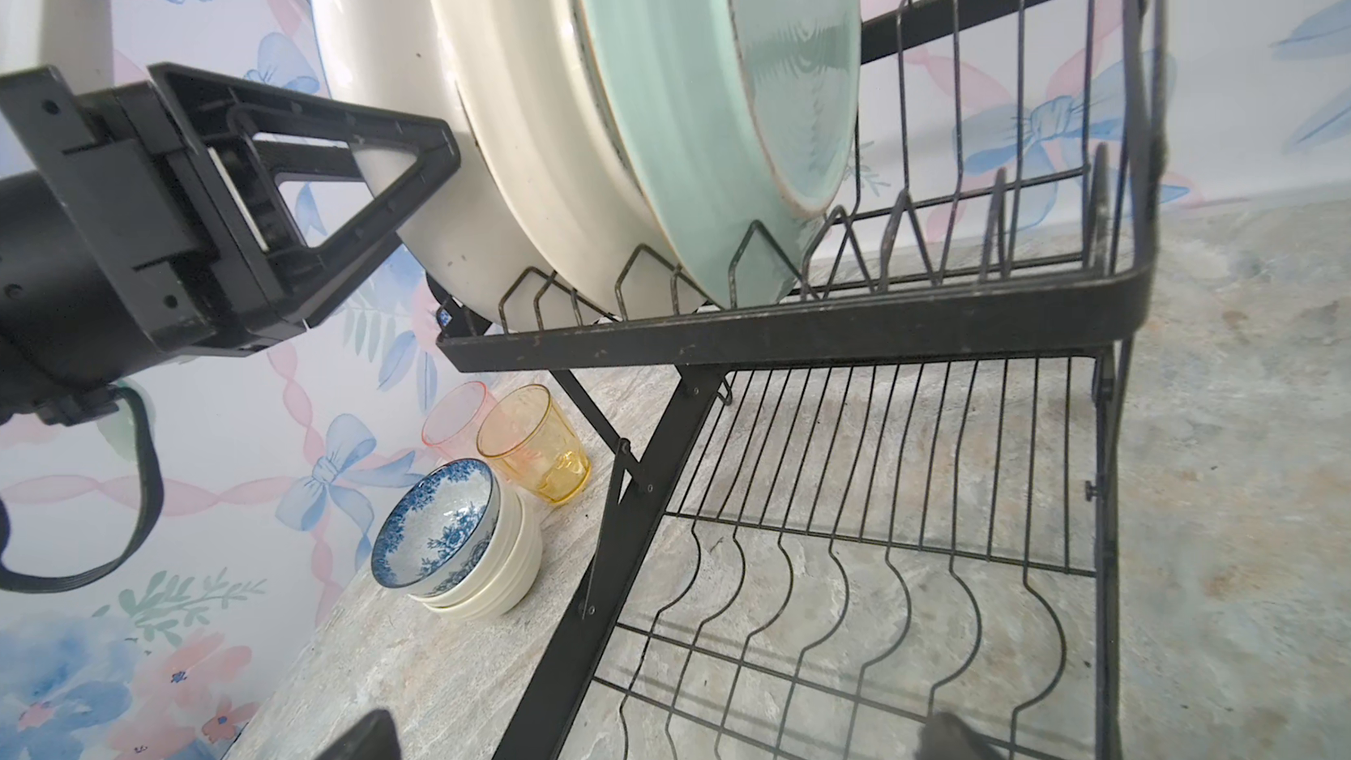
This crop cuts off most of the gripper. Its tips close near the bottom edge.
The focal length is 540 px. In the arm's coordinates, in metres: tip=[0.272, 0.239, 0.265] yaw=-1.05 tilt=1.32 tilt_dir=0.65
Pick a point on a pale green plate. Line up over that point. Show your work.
Pale green plate: at (725, 30)
Going straight down, the gripper lands: below the picture
Offset right in the picture ≈ 0.052 m
Offset up in the picture ≈ 0.137 m
Picture right, in the arm's axes = (cos(yaw), sin(yaw)) = (cos(-1.05), sin(-1.05)) = (0.498, -0.867)
Picture up, in the arm's axes = (-sin(yaw), cos(yaw)) = (0.867, 0.498)
Move = offset right * picture right + offset up * picture up = 0.052 * (0.498, -0.867) + 0.137 * (0.867, 0.498) = (0.145, 0.023) m
Goal = tip + move = (0.272, 0.239) + (0.145, 0.023) = (0.417, 0.262) m
Distance to move = sqrt(0.145^2 + 0.023^2) = 0.147 m
Lined up before moving (within 0.02 m)? 0.147 >= 0.02, so no
